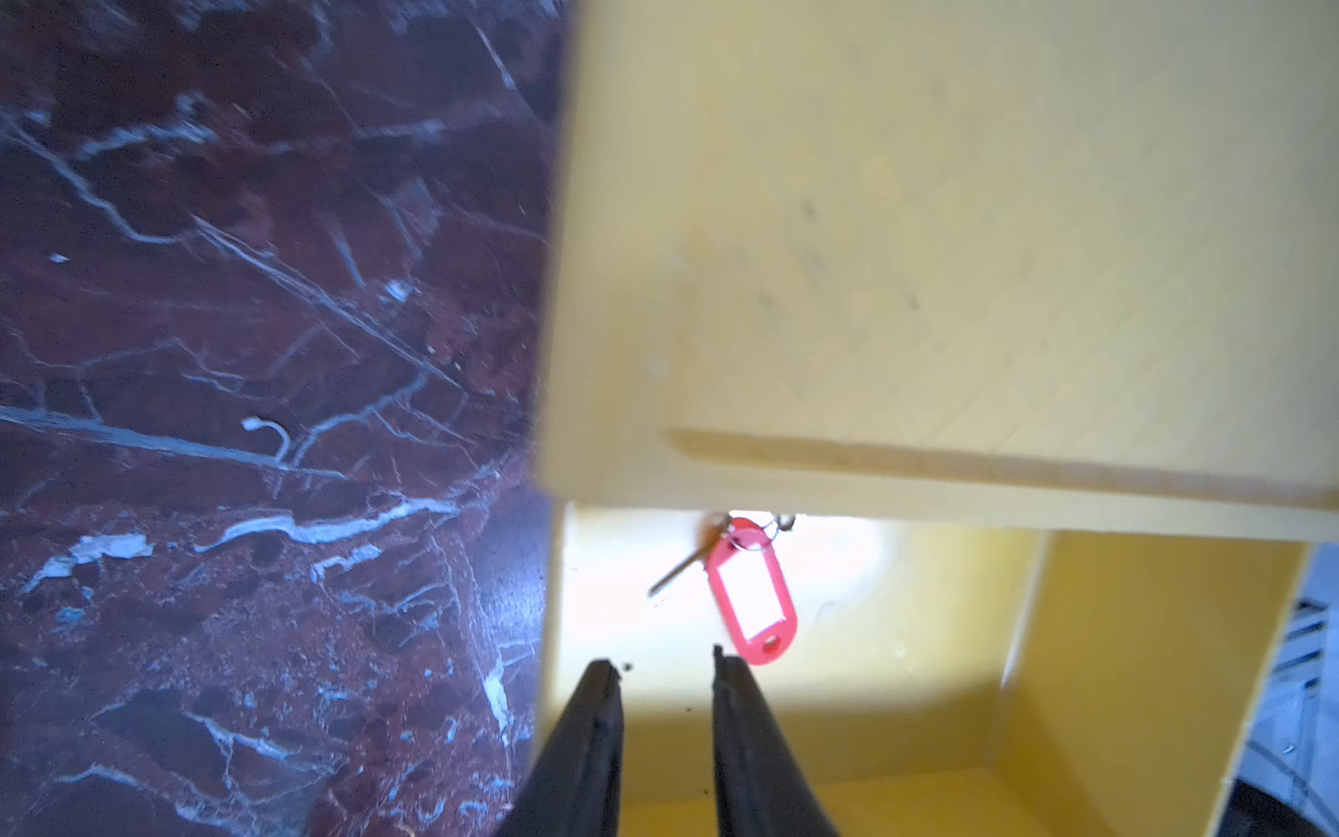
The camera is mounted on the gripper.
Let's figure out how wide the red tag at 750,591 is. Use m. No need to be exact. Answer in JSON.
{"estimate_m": 0.02}
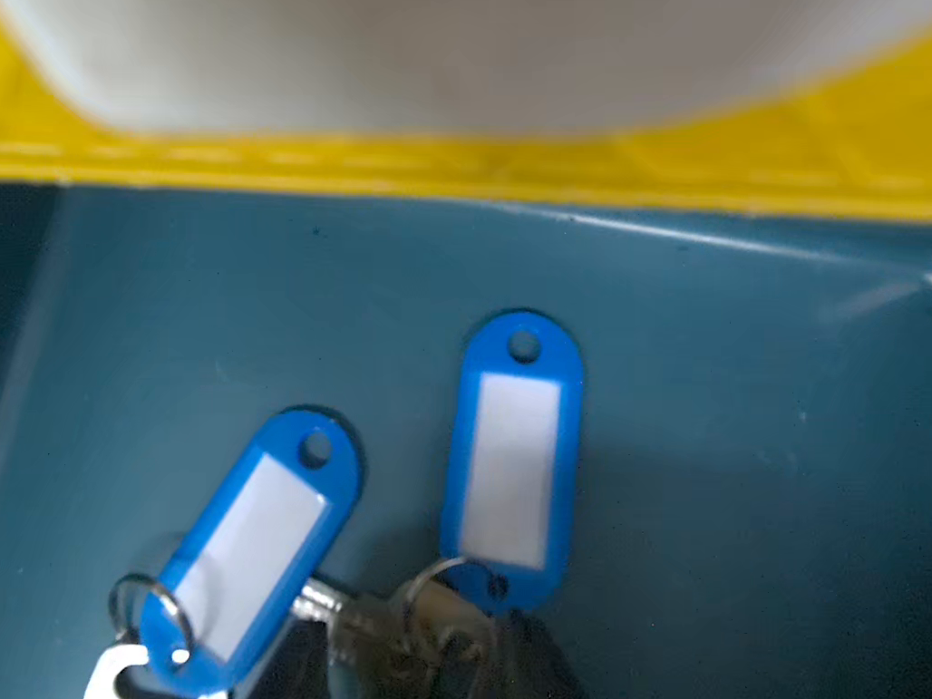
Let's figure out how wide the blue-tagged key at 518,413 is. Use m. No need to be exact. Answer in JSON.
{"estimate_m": 0.02}
